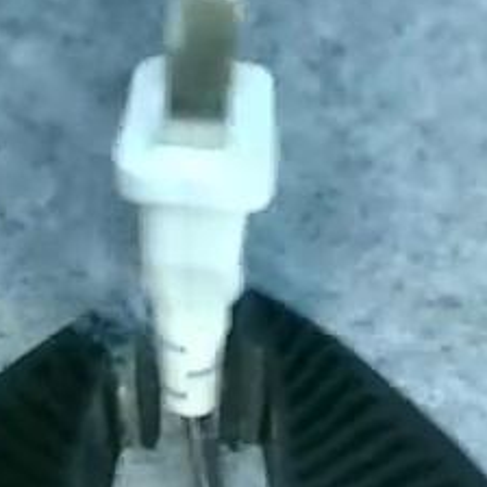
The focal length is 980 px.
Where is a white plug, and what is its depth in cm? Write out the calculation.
Location: (207, 175)
Edges: (114, 158), (270, 197)
Size in the image = sqrt((270 - 114)**2 + (197 - 158)**2) = 161 px
True size ~ 1.4 cm
Distance from the camera = focal length * true size / size in the image = 980 * 1.4 / 161 = 8.5 cm
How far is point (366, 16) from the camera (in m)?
0.10
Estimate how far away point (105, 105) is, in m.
0.10
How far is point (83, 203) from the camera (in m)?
0.11
